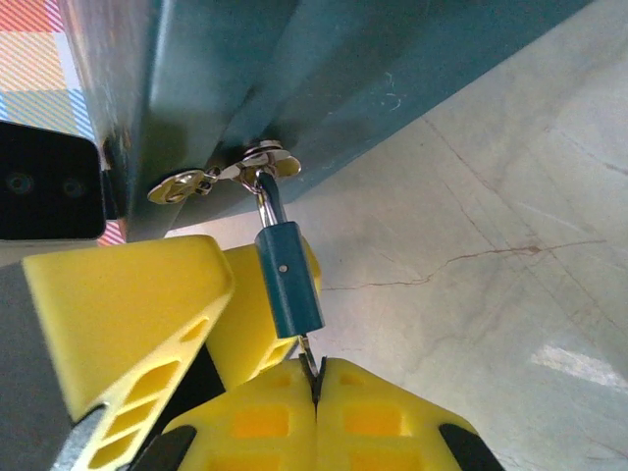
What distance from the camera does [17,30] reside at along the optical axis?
0.583 m

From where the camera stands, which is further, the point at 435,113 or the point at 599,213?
the point at 435,113

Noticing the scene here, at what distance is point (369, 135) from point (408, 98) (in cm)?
2.2

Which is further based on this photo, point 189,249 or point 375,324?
point 375,324

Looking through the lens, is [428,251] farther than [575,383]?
Yes

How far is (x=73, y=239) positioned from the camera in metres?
0.149

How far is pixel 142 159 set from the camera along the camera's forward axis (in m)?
0.079

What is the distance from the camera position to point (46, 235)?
0.141 metres

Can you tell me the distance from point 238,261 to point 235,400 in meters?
0.062

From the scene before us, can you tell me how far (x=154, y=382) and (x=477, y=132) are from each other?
0.095 meters

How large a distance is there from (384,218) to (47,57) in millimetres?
701

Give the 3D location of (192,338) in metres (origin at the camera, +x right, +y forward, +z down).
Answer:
(-0.026, 0.085, 0.022)

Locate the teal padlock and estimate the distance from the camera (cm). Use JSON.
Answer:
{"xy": [291, 281], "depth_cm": 8.6}

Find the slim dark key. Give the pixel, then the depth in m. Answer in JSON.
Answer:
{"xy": [312, 360], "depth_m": 0.088}

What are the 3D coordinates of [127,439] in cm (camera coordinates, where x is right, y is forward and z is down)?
(-4.4, 9.3, 4.9)

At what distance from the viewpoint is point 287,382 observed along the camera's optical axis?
8.0 cm

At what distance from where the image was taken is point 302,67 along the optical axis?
0.208 feet

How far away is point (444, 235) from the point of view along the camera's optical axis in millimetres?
109

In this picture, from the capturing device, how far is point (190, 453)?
57mm

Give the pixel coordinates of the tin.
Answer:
(324, 69)

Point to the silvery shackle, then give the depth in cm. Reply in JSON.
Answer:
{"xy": [267, 205], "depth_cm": 9.1}
